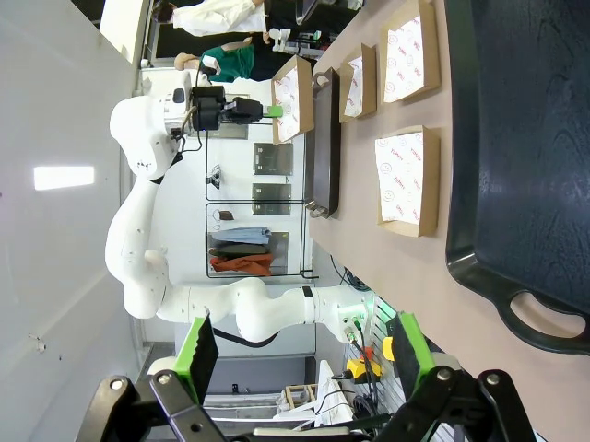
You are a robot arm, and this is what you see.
viewer distance to the surface at (x=427, y=379): 87 mm
viewer distance to the surface at (x=568, y=301): 202 mm
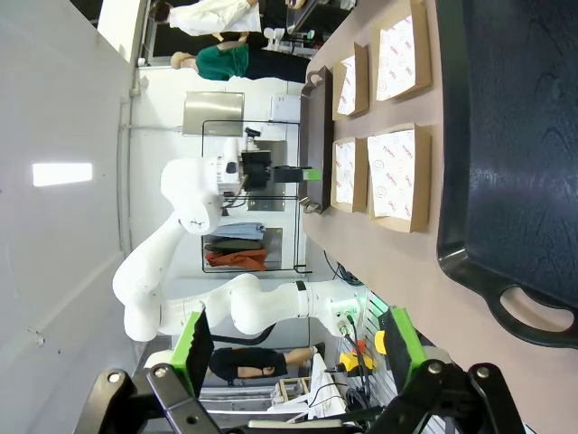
viewer distance to the surface at (x=63, y=334): 2278 mm
viewer distance to the surface at (x=215, y=117): 4154 mm
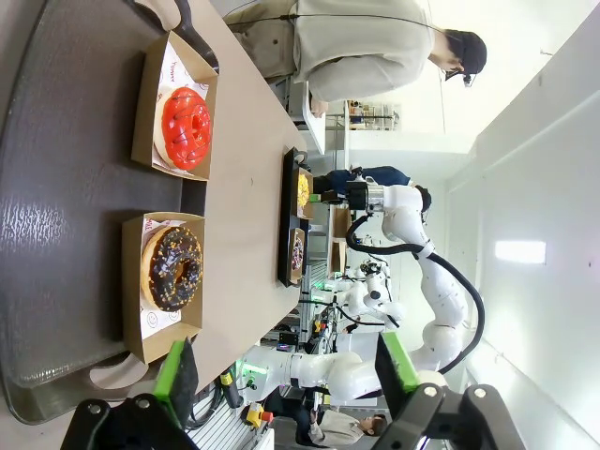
viewer distance to the surface at (x=176, y=114): 331 mm
viewer distance to the surface at (x=475, y=262): 3882 mm
